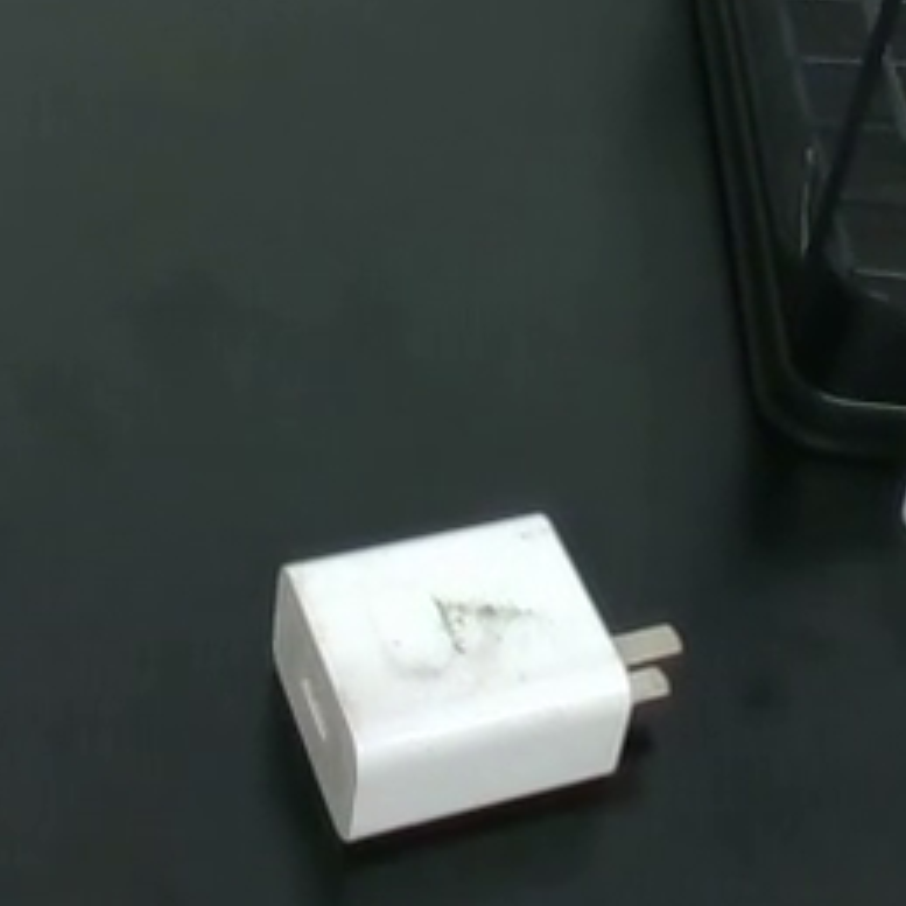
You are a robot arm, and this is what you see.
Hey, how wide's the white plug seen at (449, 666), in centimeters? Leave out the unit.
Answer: 5.8
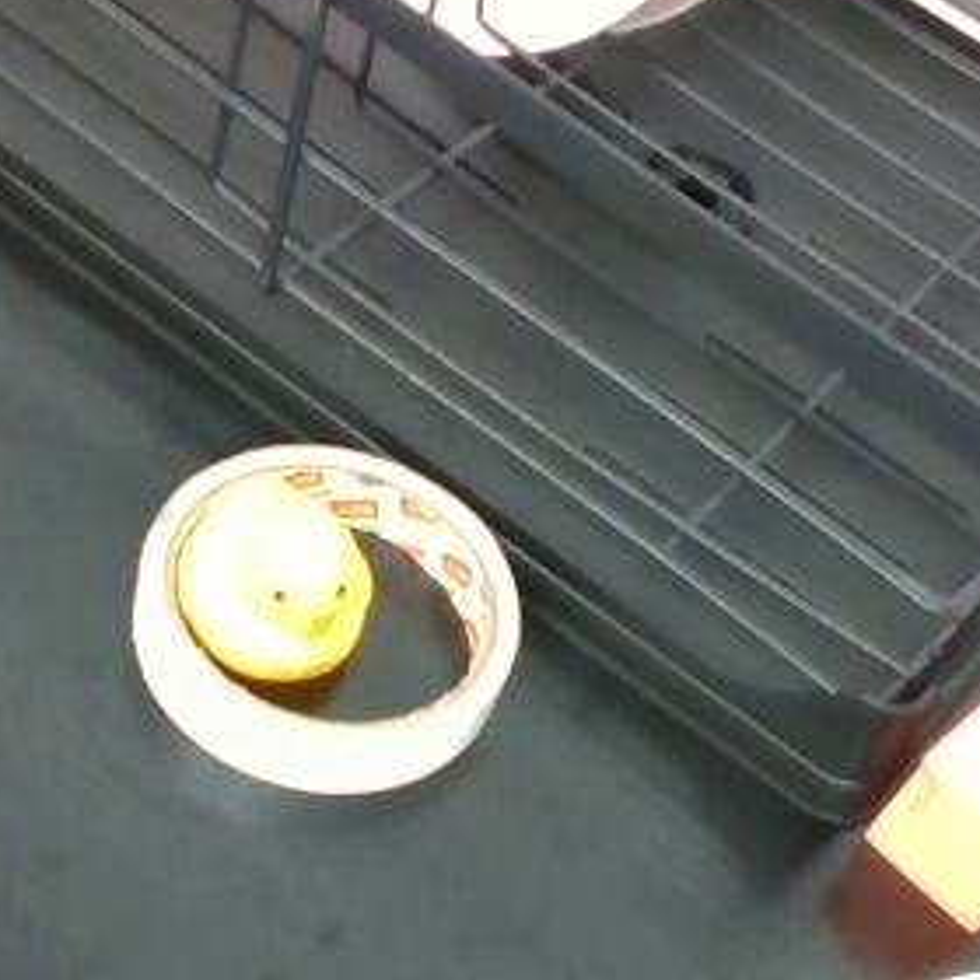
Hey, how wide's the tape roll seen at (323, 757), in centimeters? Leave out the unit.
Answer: 9.1
